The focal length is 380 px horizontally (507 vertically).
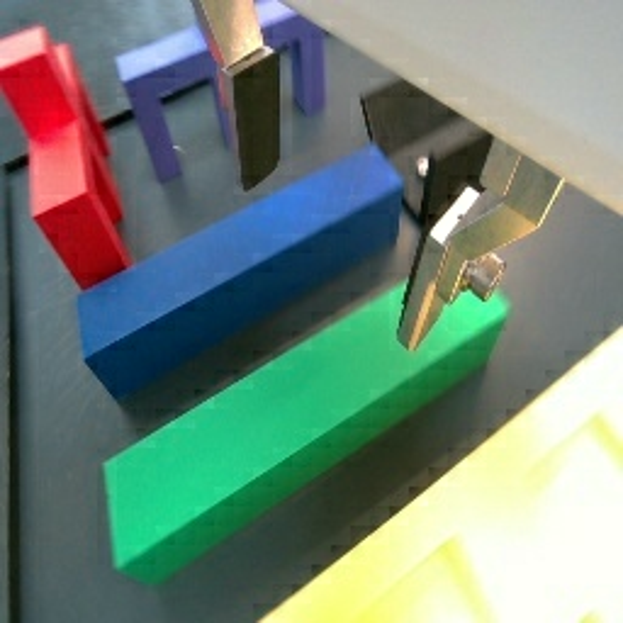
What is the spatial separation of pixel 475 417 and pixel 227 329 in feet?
0.484

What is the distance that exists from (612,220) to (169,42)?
32.8 centimetres

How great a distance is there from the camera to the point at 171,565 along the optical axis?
6.89 inches

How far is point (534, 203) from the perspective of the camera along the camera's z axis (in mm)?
91

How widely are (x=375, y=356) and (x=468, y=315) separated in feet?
0.166

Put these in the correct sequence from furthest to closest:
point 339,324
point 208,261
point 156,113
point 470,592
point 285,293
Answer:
point 156,113, point 285,293, point 208,261, point 339,324, point 470,592

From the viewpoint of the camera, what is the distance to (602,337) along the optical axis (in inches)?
8.62

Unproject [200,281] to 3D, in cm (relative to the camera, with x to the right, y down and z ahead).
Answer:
(-5.8, -1.4, 21.4)

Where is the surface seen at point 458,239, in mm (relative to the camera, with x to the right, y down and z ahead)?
(44, -16, 108)

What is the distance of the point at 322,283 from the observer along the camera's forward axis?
25.4 centimetres

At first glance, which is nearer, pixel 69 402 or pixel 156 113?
pixel 69 402

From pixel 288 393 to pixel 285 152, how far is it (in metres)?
0.191

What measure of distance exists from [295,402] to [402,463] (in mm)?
64

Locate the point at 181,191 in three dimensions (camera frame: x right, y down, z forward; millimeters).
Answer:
(-99, -75, 308)

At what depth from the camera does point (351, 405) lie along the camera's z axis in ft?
0.572

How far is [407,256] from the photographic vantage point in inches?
10.15

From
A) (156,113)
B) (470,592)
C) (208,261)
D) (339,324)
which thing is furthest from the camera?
(156,113)

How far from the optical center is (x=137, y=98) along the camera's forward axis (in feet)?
0.891

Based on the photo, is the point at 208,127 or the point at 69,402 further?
the point at 208,127

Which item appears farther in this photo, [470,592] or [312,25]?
[312,25]

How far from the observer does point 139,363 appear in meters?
0.218

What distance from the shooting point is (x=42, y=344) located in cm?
25.0

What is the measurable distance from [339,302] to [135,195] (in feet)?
0.612
